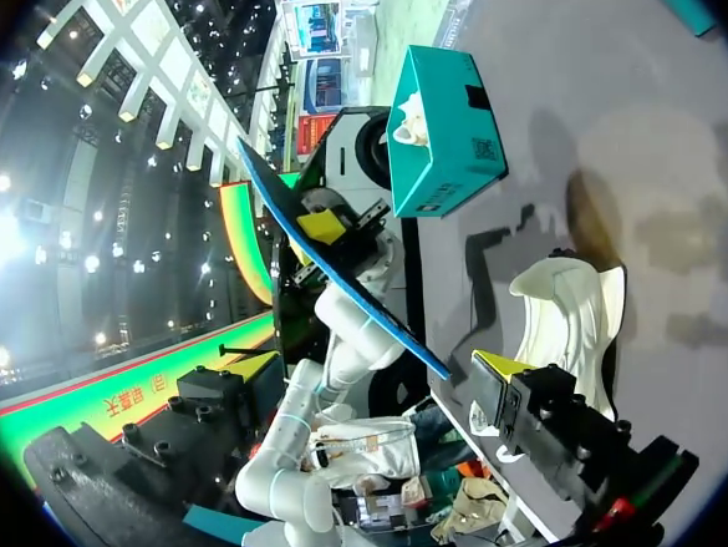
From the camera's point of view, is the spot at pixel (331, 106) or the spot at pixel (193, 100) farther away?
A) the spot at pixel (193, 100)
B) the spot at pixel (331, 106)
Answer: B
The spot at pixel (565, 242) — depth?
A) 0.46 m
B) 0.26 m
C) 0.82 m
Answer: B
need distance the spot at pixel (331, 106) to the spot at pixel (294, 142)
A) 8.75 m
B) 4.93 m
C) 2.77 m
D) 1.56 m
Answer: D
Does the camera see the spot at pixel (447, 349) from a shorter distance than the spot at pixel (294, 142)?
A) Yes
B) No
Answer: A
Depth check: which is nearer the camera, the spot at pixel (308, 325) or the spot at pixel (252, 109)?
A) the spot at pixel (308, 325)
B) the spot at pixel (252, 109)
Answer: A
